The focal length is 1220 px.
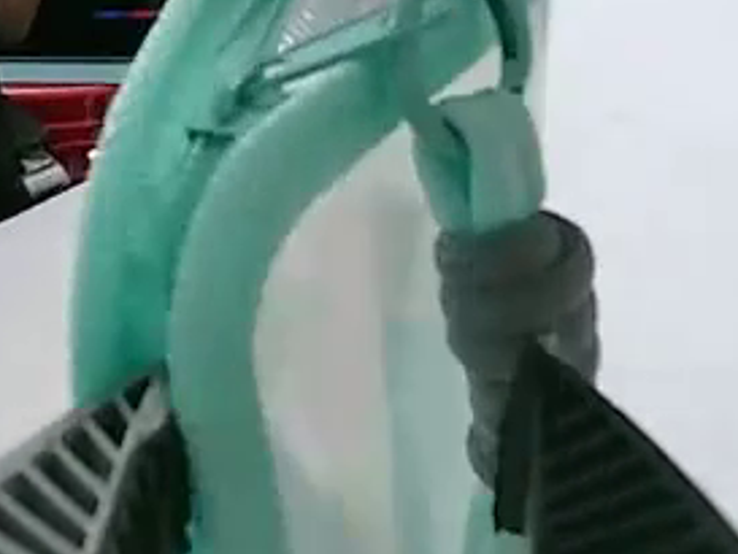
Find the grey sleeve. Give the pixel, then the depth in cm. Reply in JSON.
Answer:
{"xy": [506, 314], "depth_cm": 13.7}

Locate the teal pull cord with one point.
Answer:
(471, 166)

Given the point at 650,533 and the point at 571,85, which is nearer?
the point at 650,533

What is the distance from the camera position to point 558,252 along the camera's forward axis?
138 mm

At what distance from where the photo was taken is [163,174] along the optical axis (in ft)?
0.411

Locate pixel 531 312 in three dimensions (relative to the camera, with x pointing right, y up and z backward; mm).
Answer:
(18, -4, -137)

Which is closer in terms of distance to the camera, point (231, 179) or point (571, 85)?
point (231, 179)

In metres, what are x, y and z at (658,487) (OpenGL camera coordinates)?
(0.024, -0.018, -0.109)

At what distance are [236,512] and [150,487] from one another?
0.015 m

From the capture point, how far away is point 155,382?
126 millimetres

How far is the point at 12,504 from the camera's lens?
0.344 feet

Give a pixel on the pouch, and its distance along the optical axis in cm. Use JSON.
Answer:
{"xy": [123, 228], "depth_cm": 12.6}

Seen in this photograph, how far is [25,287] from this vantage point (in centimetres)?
44.4

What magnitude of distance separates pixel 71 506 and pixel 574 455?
0.147 ft

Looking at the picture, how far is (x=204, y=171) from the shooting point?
0.412ft

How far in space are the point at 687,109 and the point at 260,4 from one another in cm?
40.6

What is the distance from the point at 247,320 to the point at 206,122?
0.068 feet

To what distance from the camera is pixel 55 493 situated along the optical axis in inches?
4.21

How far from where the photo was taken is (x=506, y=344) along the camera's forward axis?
0.453 ft
